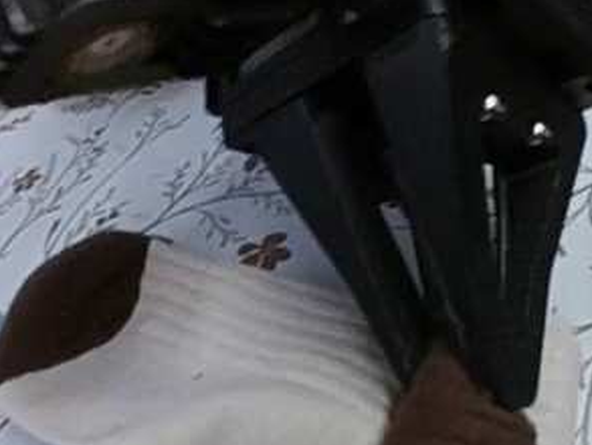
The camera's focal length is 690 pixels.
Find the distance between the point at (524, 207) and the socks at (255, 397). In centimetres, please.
Going straight from the point at (524, 207) to the socks at (255, 397) covers 7.8 centimetres.

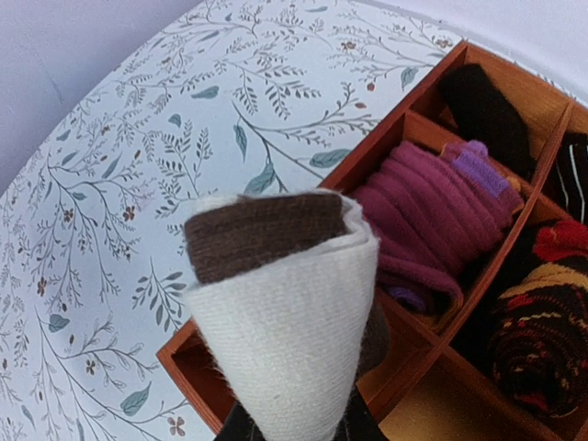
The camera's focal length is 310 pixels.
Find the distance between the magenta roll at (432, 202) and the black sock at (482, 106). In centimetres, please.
Going straight from the magenta roll at (432, 202) to the black sock at (482, 106) covers 8.1 centimetres.

